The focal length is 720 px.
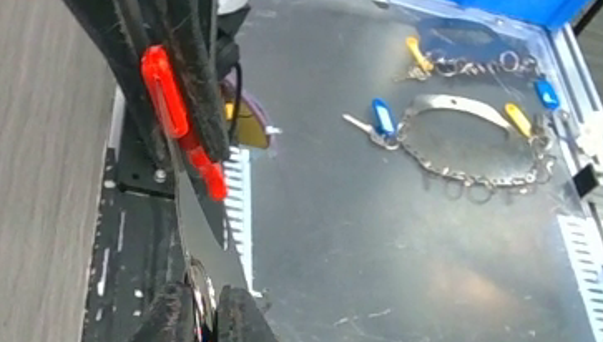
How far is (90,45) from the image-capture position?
0.663 meters

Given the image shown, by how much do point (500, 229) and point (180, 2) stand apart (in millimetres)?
608

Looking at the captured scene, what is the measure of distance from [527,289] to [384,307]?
0.524ft

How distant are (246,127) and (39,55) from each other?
0.657ft

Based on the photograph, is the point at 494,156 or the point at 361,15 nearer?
the point at 494,156

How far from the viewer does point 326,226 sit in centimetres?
64.0

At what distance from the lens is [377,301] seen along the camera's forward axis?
0.613 meters

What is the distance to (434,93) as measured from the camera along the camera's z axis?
81.8 centimetres

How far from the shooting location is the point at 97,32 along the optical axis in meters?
0.167

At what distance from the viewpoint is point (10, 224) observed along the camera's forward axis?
0.519 meters

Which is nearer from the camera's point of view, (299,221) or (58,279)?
(58,279)

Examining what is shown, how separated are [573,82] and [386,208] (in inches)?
15.32

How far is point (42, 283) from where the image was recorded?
0.502m

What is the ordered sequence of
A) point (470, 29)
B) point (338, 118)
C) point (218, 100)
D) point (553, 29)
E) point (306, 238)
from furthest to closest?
point (553, 29)
point (470, 29)
point (338, 118)
point (306, 238)
point (218, 100)

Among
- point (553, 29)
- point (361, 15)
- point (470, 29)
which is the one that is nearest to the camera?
point (361, 15)

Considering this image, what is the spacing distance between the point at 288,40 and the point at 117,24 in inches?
24.39

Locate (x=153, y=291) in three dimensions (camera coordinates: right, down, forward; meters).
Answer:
(-0.113, 0.092, 0.535)

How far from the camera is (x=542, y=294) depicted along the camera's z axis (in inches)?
27.29

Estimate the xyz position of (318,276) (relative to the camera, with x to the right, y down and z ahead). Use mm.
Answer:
(12, 88, 604)

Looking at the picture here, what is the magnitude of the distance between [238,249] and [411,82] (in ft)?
1.077

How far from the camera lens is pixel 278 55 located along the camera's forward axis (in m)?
0.755

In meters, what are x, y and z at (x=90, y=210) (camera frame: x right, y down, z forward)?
(-0.168, 0.031, 0.555)

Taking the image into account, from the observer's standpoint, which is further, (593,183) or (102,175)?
(593,183)
